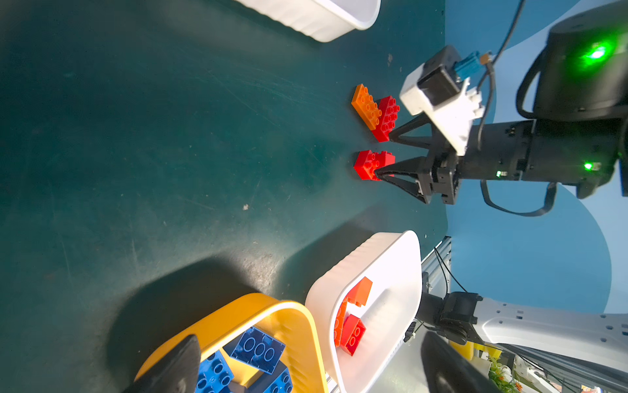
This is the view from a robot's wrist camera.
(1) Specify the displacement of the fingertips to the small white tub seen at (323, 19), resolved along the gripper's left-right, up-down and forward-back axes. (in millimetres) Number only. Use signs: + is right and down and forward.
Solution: (18, -152, 221)
